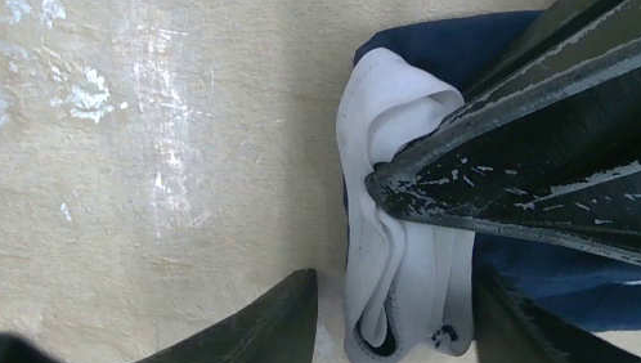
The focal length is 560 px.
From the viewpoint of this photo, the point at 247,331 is 9.6 cm away.
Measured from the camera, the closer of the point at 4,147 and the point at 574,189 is the point at 574,189.
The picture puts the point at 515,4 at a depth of 13.1 cm.
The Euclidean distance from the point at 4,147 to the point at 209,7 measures 6.1 cm.
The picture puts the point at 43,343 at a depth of 16.5 cm.
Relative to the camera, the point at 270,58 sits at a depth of 13.8 cm.
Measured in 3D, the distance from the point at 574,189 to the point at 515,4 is 5.2 cm.
